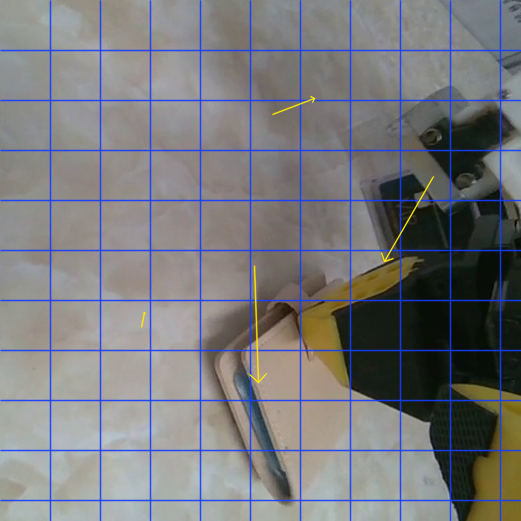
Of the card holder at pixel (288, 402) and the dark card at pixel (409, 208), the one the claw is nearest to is the card holder.
